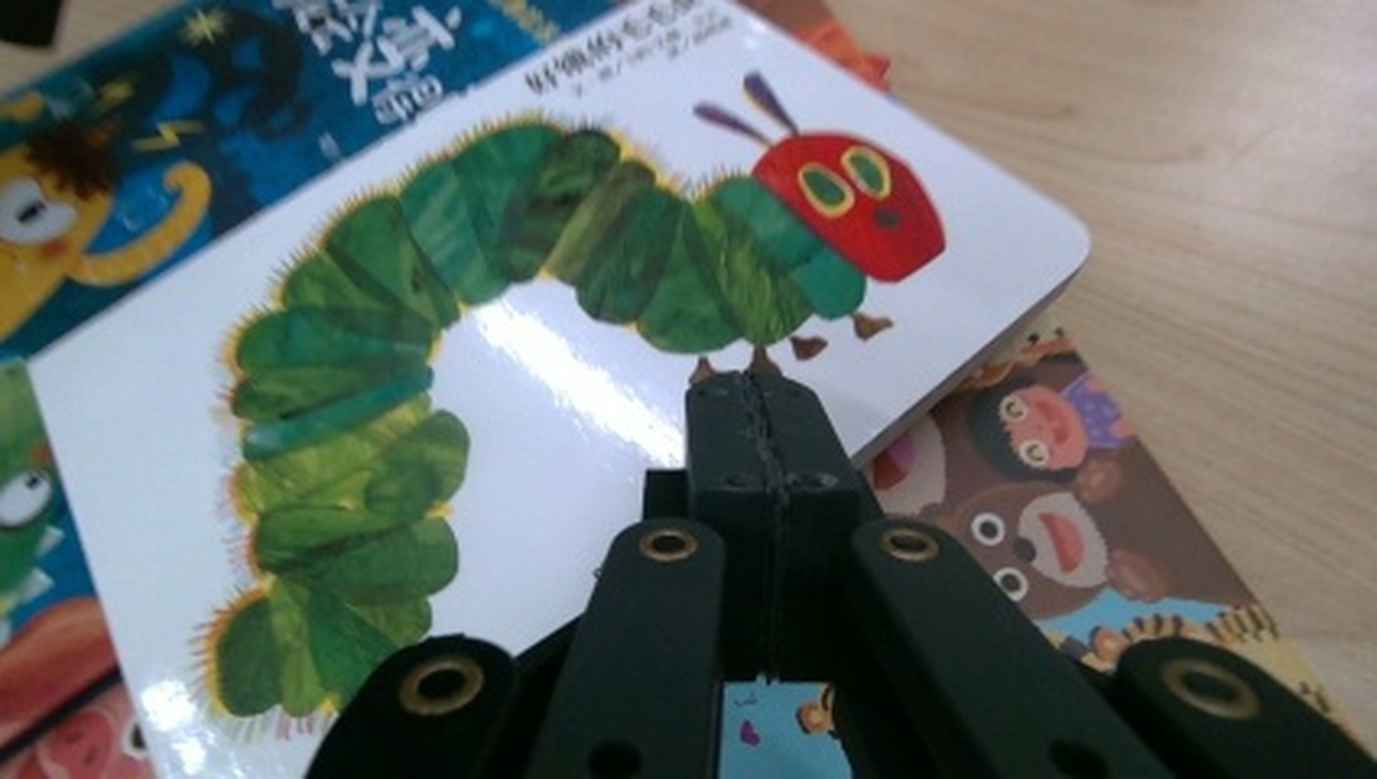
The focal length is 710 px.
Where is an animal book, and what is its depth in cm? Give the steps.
Location: (365, 413)
Opposite edges: (102, 590), (927, 124)
Apparent size = √((927 − 102)² + (590 − 124)²) = 948 px
Real size ≈ 18.0 cm
Depth = focal length × real size / apparent size = 710 × 18.0 / 948 = 13.5 cm
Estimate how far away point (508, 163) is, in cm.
15.7
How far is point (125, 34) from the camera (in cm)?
23.9
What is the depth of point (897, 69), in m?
0.21
